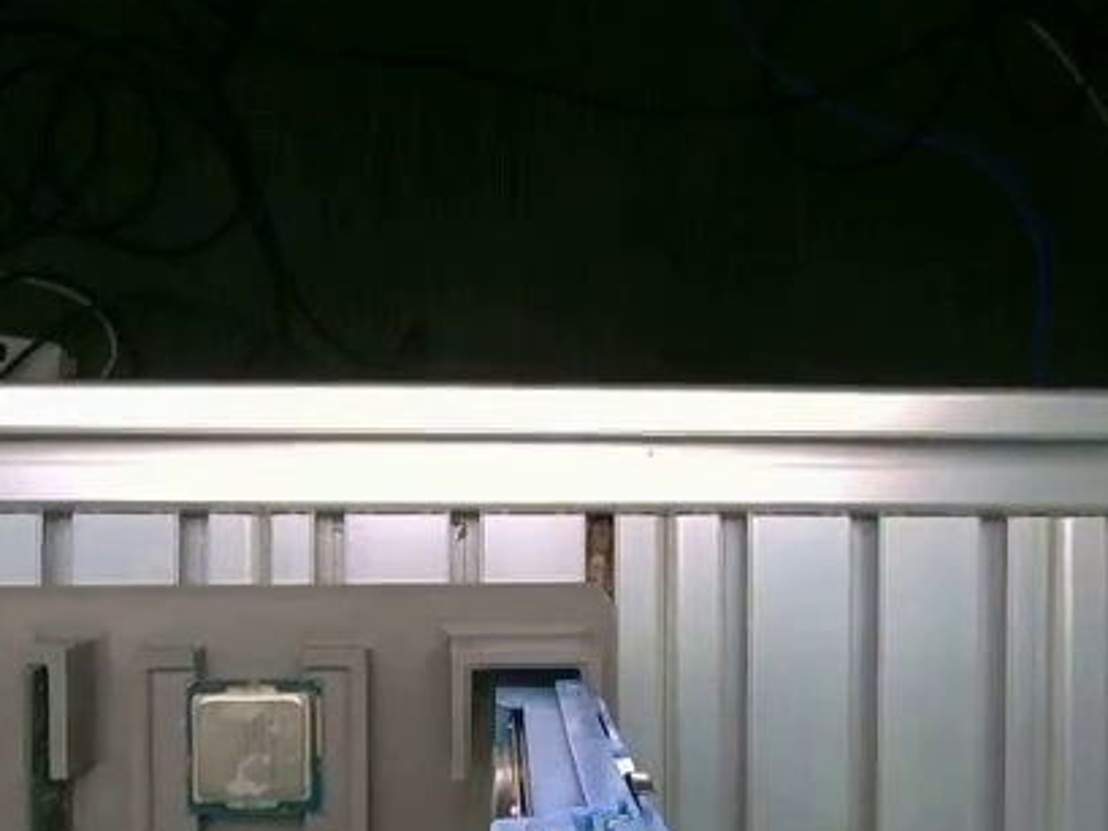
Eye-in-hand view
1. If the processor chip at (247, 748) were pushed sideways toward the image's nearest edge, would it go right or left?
left
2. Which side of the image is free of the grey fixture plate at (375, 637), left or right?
right
